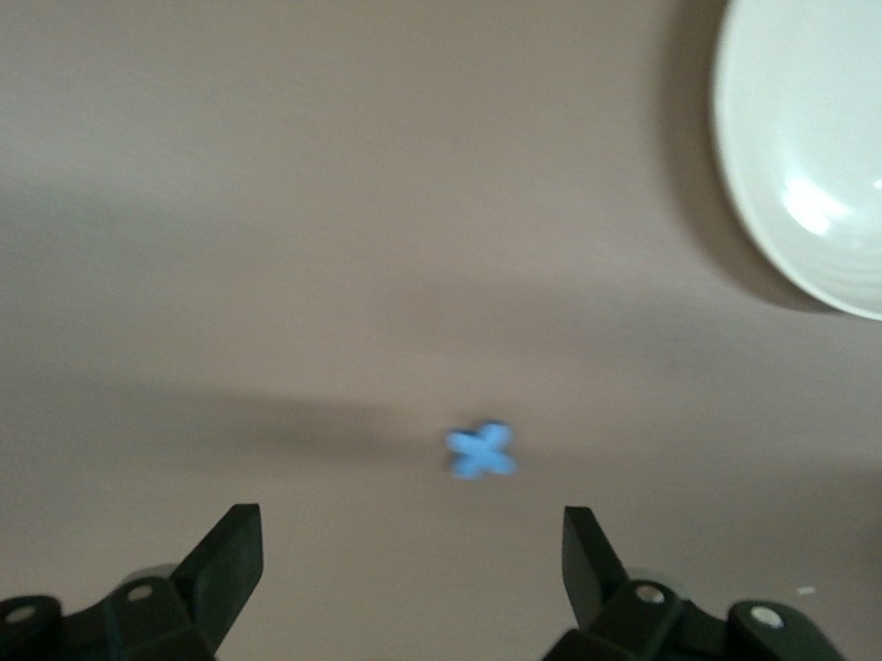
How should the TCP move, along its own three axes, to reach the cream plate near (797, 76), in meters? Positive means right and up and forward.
0.148, 0.160, 0.058
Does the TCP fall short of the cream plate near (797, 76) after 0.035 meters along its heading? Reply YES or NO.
YES.
